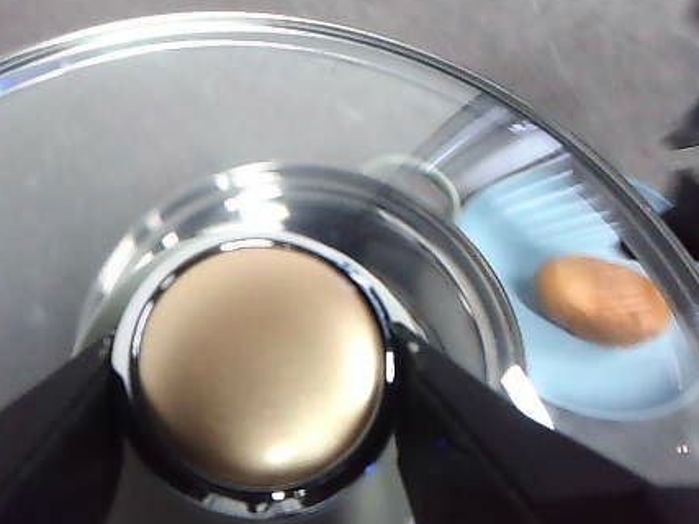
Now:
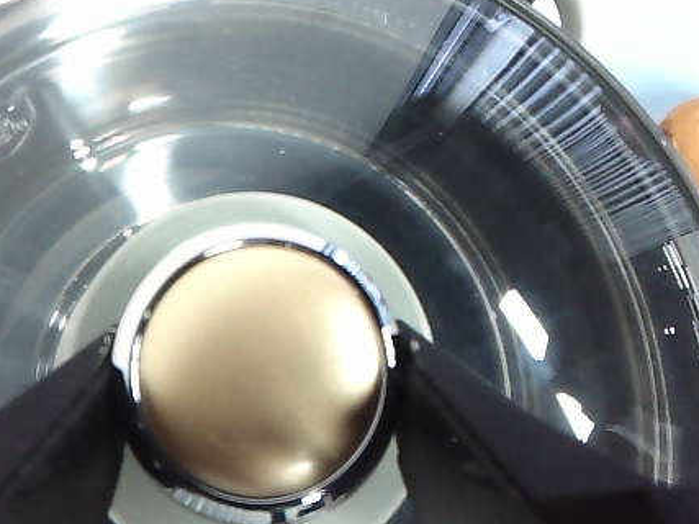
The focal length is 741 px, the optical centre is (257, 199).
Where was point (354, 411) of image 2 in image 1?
moved
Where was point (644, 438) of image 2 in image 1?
hidden
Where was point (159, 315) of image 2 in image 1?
moved
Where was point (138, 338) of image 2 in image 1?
moved
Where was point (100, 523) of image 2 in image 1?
moved
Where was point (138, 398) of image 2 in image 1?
moved
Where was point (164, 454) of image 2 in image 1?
moved
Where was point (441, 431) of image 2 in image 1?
on the gripper
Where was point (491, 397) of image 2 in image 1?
on the gripper
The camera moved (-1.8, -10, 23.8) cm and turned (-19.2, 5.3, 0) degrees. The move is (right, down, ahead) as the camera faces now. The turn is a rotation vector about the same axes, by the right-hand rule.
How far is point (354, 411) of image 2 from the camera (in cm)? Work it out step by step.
In image 1: it moved, so can't triangulate
Estimated depth ≈ 10.9 cm
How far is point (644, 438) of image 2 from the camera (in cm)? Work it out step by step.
In image 1: hidden, so can't triangulate
Estimated depth ≈ 18.2 cm
